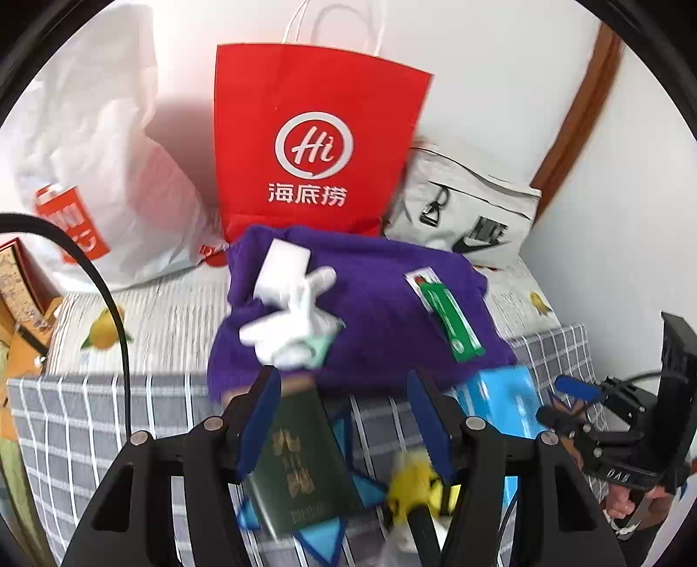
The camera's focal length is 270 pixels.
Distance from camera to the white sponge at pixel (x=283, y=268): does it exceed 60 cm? No.
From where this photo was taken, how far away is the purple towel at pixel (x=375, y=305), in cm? About 34.4 cm.
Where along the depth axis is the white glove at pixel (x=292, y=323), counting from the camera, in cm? About 22.5 cm.
